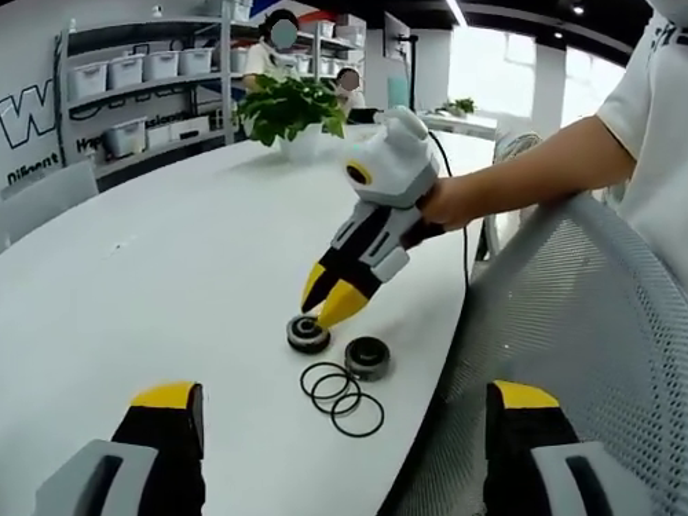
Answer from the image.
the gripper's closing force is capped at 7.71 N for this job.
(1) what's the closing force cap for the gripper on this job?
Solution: the closing force is capped at 7.71 N.
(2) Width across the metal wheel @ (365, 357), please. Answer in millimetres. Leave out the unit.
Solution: 41
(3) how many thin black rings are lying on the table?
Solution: there are three thin black rings on the table.
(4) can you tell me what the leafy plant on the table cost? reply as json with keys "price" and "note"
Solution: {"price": null, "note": "can't tell the price of the plant from a photo"}
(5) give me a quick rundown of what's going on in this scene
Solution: someone is holding a white and black gripper with yellow tips over some small round parts and thin black rings on a big white table. there's a leafy green plant further back on the table, and shelves with white bins along the wall. a couple of people are in the background.
